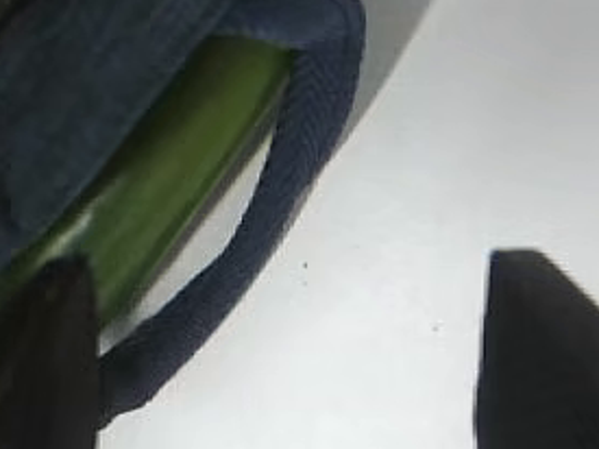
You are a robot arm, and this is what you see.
The strap located at x=290, y=125 to the spot at pixel x=138, y=317, how far? Answer in cm.
roughly 6.7cm
Tell me the distance between the camera and the strap located at x=290, y=125. Answer in cm.
roughly 24.3cm
The spot at pixel x=329, y=369 from the spot at pixel x=190, y=273, distance? Answer in cm.
roughly 4.2cm
Tell me the distance between the camera and the spot at pixel x=212, y=421. Answer in cm.
roughly 28.0cm
Which of these is closer to the viewer: the spot at pixel x=578, y=136 or the spot at pixel x=116, y=439?
the spot at pixel x=578, y=136
